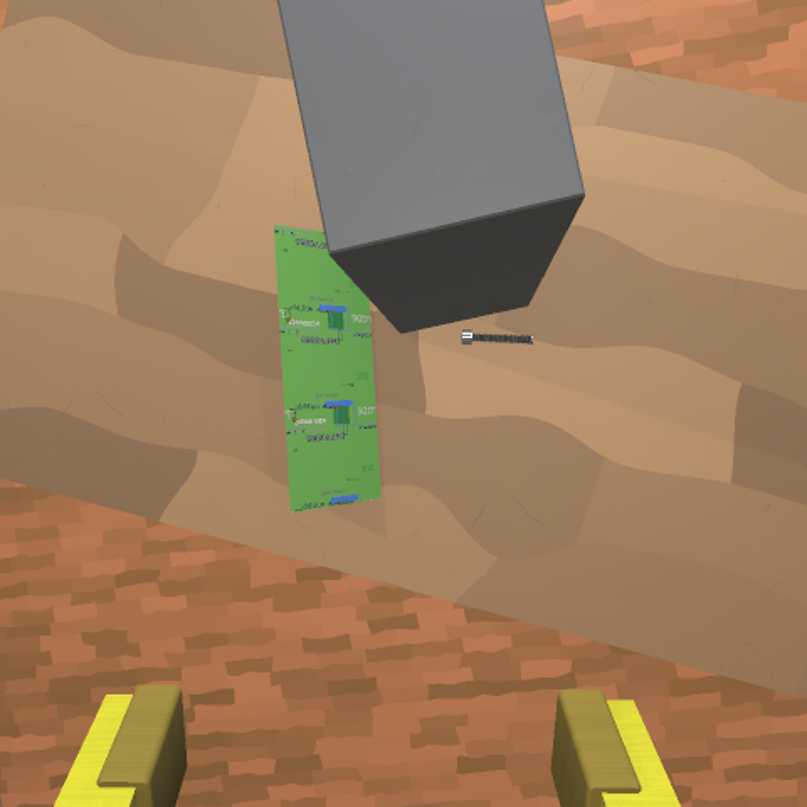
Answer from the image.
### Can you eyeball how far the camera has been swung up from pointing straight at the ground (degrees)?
5

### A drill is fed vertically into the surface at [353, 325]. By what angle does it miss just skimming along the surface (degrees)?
37

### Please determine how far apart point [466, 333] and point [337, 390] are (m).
0.08

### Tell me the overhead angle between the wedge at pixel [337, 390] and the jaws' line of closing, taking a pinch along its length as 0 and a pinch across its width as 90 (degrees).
86

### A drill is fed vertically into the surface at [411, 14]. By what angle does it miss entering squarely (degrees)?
0

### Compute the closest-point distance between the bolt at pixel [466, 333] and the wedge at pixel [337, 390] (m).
0.05

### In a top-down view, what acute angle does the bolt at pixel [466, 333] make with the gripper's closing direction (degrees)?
3

